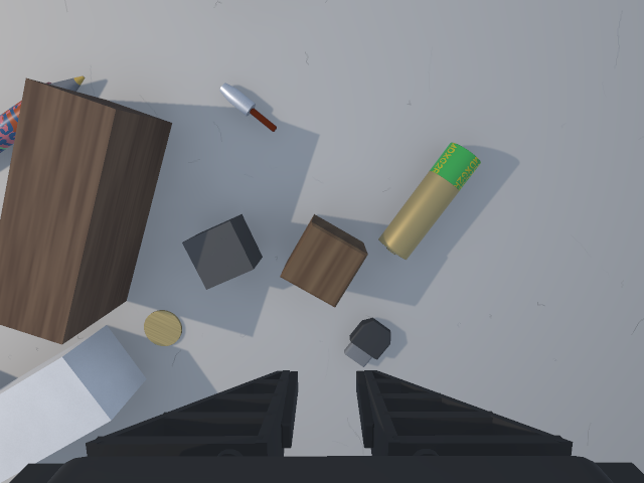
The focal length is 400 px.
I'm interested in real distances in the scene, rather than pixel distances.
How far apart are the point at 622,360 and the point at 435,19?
24.7 centimetres

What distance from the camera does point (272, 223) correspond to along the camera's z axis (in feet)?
0.825

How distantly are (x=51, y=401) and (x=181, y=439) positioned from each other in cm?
20.7

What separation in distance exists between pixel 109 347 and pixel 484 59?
29.0cm

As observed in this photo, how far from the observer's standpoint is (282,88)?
23.6 centimetres

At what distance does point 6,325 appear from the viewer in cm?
20.0

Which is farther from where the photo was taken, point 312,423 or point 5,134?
point 312,423

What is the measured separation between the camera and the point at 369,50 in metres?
0.230

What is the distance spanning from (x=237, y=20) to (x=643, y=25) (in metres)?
0.228

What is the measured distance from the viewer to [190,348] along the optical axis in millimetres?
270

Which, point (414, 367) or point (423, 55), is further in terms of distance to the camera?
point (414, 367)

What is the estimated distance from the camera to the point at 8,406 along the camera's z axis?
0.231 metres

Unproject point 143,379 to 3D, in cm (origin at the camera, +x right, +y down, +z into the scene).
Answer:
(-12.1, 9.4, 27.2)

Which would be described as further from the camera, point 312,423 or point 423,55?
point 312,423

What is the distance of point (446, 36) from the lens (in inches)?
8.97

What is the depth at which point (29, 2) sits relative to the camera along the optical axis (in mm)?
230

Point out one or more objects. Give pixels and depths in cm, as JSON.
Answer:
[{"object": "block", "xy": [324, 261], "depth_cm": 21.9}, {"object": "battery", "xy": [430, 200], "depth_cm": 22.6}, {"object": "plug", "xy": [367, 341], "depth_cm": 25.6}, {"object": "coin", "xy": [163, 328], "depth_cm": 26.5}]

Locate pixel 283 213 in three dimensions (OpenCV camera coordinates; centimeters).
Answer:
(-2.4, -1.7, 25.0)
